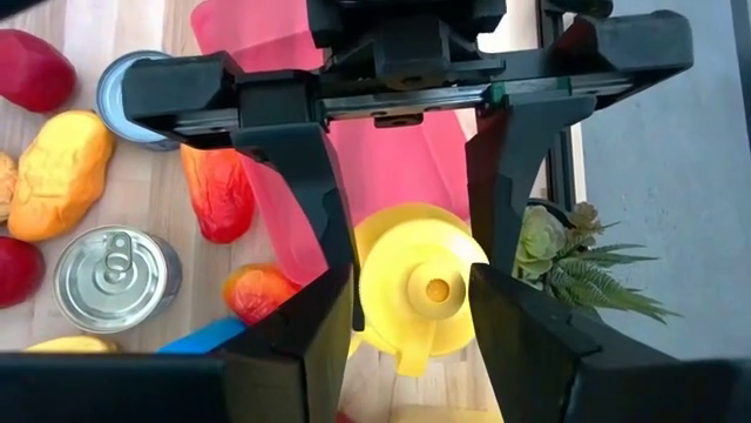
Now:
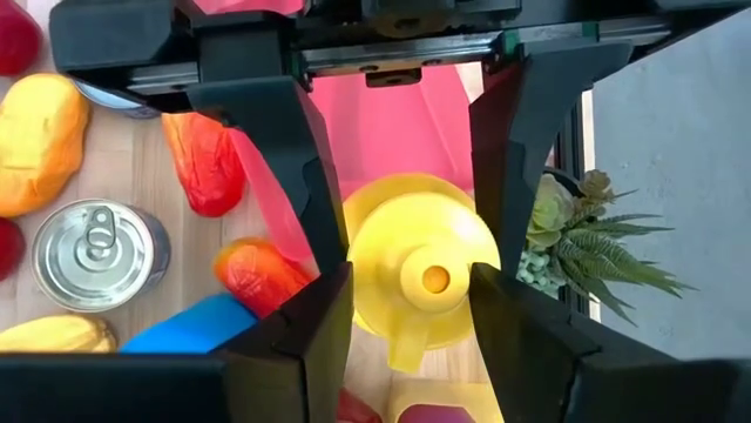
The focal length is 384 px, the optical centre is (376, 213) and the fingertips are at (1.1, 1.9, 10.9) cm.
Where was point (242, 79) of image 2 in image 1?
[278, 124]
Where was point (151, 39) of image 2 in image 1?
[204, 92]
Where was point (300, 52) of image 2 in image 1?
[321, 100]
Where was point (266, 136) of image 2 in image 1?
[294, 170]
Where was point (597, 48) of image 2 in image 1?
[566, 101]
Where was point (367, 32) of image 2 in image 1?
[378, 86]
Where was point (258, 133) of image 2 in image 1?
[287, 167]
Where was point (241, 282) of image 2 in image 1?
[247, 305]
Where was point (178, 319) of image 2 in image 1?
[186, 340]
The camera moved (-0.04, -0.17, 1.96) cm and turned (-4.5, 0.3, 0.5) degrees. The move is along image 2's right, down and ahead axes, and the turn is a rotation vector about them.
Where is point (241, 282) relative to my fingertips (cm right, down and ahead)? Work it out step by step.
Same point in image 1: (247, 305)
Lens distortion: small
With the camera's turn undone = (247, 305) rotated by (4.5, -0.3, -0.5) degrees = (247, 275)
Shift in y = 275 − 282 = -7 px, too small to triangulate
Depth by eye ≈ 30.3 cm
Right of the camera = (x − centre x) × depth ÷ focal length = (241 − 376) × 30.3 ÷ 384 = -10.7 cm
Down from the camera = (y − centre y) × depth ÷ focal length = (282 − 213) × 30.3 ÷ 384 = 5.4 cm
From the fingertips = (right, down, depth) − fingertips = (-10.7, 5.4, 30.3) − (1.1, 1.9, 10.9) = (-11.8, 3.5, 19.4) cm
Is that point where the fingertips would close? no
